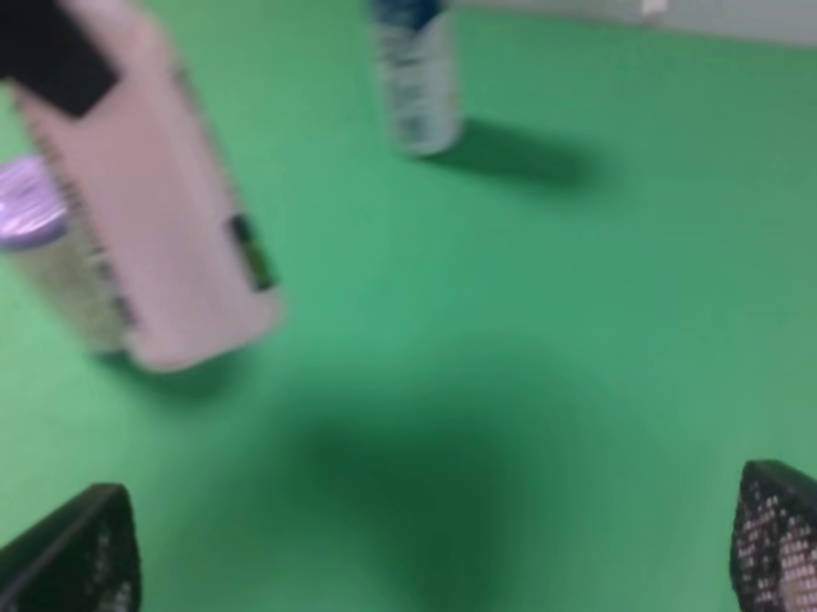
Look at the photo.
> How far should you strafe to line up with the bottle at pixel (155,217)?
8.2 cm left
> Am I supposed to move up or down in my camera frame to point at the blue-capped spray can at pixel (415,70)?
up
> Tell me whether the jaws would still fall short of the blue-capped spray can at pixel (415,70) once pushed 20 cm along their axis. (yes/no)
yes
